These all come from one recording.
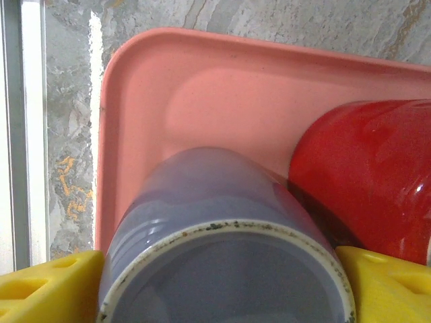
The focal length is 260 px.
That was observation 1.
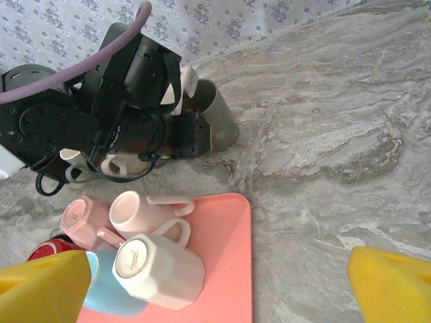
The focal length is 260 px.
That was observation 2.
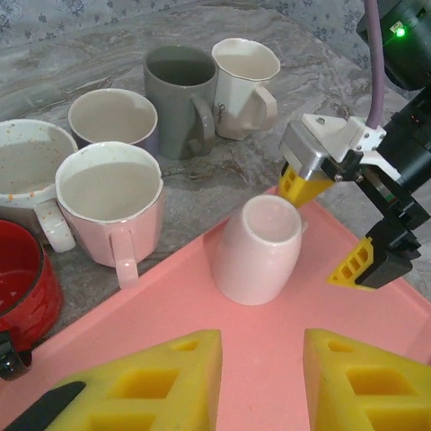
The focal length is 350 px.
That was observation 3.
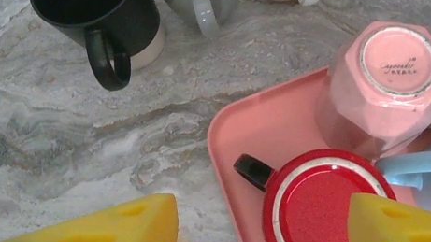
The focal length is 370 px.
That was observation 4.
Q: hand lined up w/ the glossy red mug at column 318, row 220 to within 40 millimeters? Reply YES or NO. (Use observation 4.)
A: NO.
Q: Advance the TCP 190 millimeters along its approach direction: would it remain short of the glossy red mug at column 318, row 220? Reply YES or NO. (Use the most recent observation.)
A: NO.
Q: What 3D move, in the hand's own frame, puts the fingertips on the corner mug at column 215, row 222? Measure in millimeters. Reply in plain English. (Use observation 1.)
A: It needs 1 millimeter to the left, 33 millimeters up and 19 millimeters back.
